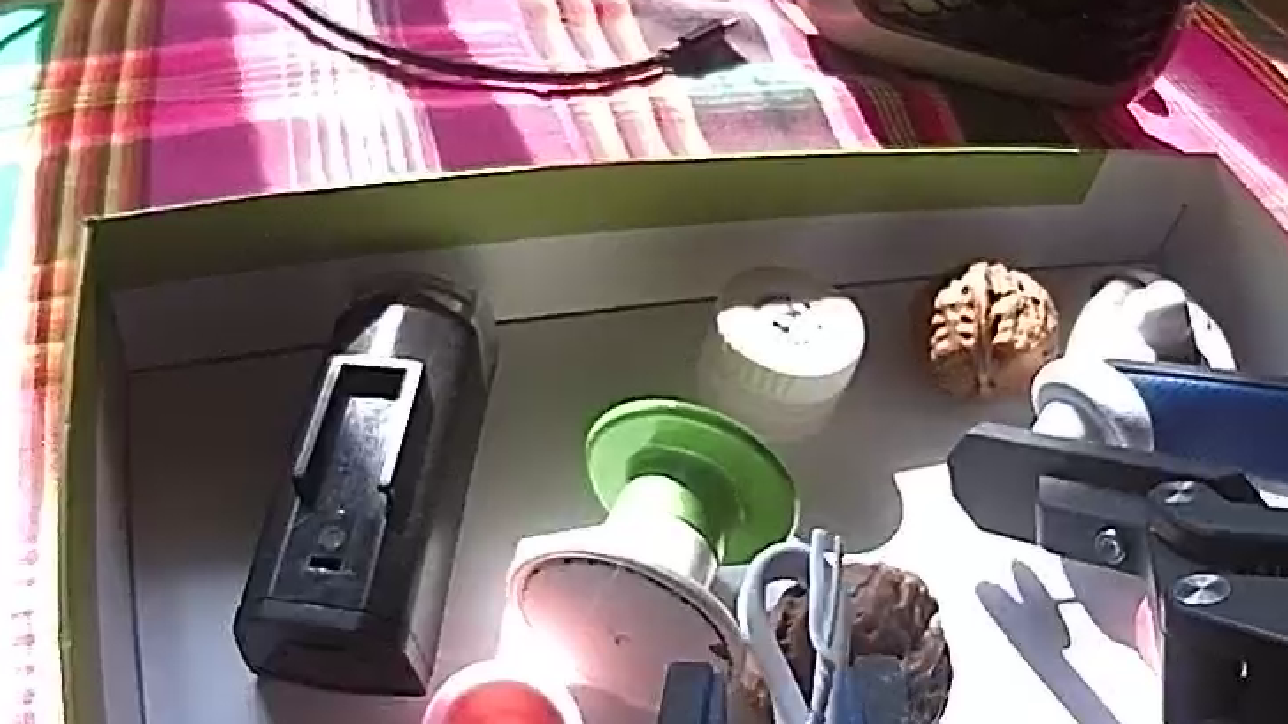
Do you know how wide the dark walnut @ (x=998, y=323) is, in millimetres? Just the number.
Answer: 25
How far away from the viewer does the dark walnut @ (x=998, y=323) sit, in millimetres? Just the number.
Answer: 198
